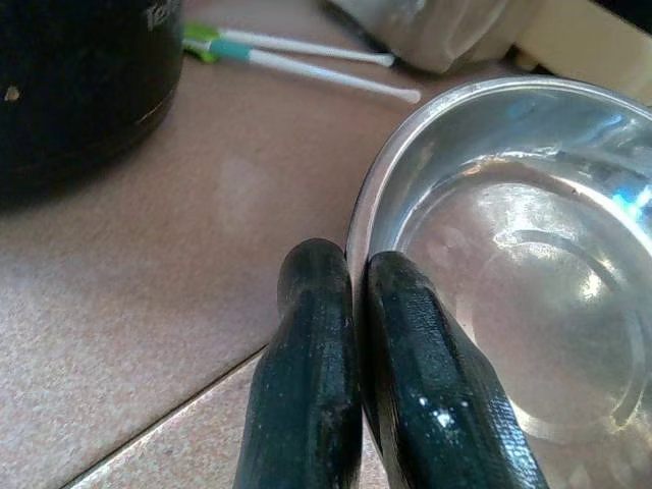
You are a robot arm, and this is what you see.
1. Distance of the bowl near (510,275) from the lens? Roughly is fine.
Along the camera's viewing axis, the bowl near (510,275) is 15 centimetres out.
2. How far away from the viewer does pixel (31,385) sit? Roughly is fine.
The distance between the camera and pixel (31,385) comes out to 11 centimetres.
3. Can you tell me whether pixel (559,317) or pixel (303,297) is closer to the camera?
Measured from the camera, the closer of pixel (559,317) and pixel (303,297) is pixel (303,297).
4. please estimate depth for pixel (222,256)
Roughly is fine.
The photo places pixel (222,256) at a depth of 15 centimetres.
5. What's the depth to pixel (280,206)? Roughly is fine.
In camera coordinates, pixel (280,206) has a depth of 17 centimetres.
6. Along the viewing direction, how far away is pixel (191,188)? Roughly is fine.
From the lens, pixel (191,188) is about 16 centimetres away.
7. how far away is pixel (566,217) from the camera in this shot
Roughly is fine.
In this image, the depth of pixel (566,217) is roughly 16 centimetres.
